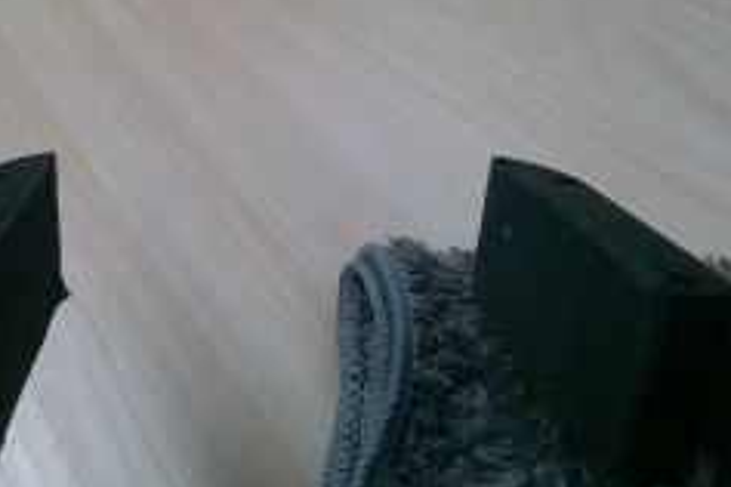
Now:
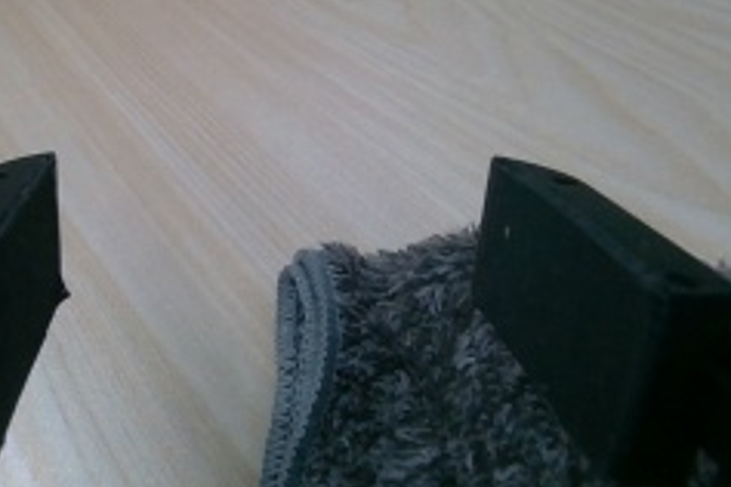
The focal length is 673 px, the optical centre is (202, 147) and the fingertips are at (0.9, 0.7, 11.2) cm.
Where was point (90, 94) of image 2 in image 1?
[133, 67]
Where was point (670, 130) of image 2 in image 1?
out of view
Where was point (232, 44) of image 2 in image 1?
[285, 19]
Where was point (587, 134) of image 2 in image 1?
[677, 127]
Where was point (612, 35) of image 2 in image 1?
[703, 20]
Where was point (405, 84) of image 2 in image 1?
[473, 67]
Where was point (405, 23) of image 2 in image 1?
[473, 1]
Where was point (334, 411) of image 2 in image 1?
[408, 426]
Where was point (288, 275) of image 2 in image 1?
[353, 272]
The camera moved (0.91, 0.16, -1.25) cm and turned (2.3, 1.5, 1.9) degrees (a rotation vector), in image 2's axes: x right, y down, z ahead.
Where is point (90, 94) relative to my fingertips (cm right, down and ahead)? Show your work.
Same point in image 1: (133, 67)
Lens distortion: small
With the camera's turn undone = (133, 67) rotated by (-2.3, -1.5, -1.9) degrees = (113, 97)
Parallax in x = 113 − 90 = 23 px
Pixels from centre = 113 − 202 = -89 px
Depth = (focal length × move right − pixels from centre × move ahead) / parallax = (673 × 0.91 − (-89) × (-1.25)) / 23 = (612.43 − 111.25) / 23 = 501.18 / 23 = 21.8 cm
Right of the camera = (x − centre x) × depth / focal length = (90 − 202) × 21.8 / 673 = -3.6 cm
Down from the camera = (y − centre y) × depth / focal length = (94 − 147) × 21.8 / 673 = -1.7 cm
From the fingertips = (right, down, depth) − fingertips = (-3.6, -1.7, 21.8) − (0.9, 0.7, 11.2) = (-4.5, -2.4, 10.6) cm
Between the fingers? no
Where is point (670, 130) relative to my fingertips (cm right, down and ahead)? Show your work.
Same point in image 1: out of view, so can't triangulate
Depth by eye ≈ 18.2 cm
Right of the camera = (x − centre x) × depth / focal length = (670 − 202) × 18.2 / 673 = 12.7 cm
Down from the camera = (y − centre y) × depth / focal length = (130 − 147) × 18.2 / 673 = -0.5 cm
From the fingertips = (right, down, depth) − fingertips = (12.7, -0.5, 18.2) − (0.9, 0.7, 11.2) = (11.8, -1.2, 7.0) cm
Between the fingers? no
